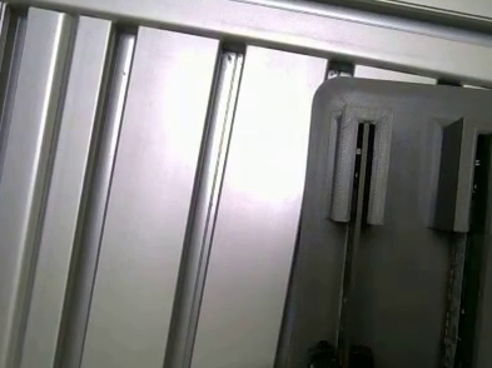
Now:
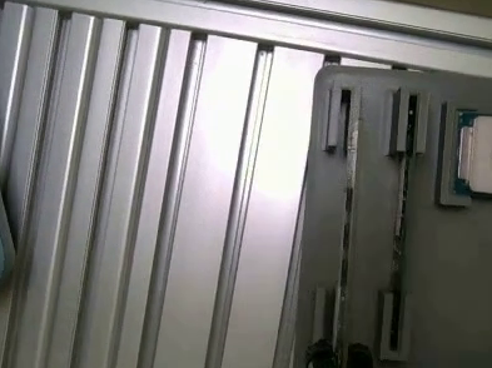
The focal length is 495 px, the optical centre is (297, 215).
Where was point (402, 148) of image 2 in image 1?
[463, 225]
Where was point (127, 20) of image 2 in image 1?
[9, 1]
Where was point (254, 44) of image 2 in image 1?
[215, 41]
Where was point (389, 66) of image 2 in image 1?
[434, 80]
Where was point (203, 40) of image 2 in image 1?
[131, 35]
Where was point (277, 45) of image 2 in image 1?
[251, 44]
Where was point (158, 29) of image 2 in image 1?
[59, 16]
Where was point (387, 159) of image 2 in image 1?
[431, 233]
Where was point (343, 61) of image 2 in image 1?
[359, 72]
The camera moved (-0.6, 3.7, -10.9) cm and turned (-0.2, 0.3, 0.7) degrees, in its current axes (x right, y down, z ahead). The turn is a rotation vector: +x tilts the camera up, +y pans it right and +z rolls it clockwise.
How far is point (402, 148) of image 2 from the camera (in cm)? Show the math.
Same point in image 1: (463, 225)
Lens distortion: small
With the camera's turn undone = (463, 225) rotated by (0.2, -0.3, -0.7) degrees = (460, 221)
Parallax in y = 221 − 148 = 73 px
Pixels from centre = 221 − 215 = 6 px
Depth = (focal length × move down − pixels from centre × move ahead) / parallax = (495 × 3.7 − 6 × (-10.9)) / 73 = (1831.5 − (-65.4)) / 73 = 1896.9 / 73 = 26.0 cm
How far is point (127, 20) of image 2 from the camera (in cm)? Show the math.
Same point in image 1: (9, 1)
Lens distortion: small
With the camera's turn undone = (9, 1) rotated by (0.2, -0.3, -0.7) degrees = (2, 2)
Parallax in x = 2 − 127 = -125 px
Pixels from centre = 2 − 297 = -295 px
Depth = (focal length × move right − pixels from centre × move ahead) / parallax = (495 × (-0.6) − (-295) × (-10.9)) / (-125) = (-297 − 3215.5) / (-125) = -3512.5 / (-125) = 28.1 cm
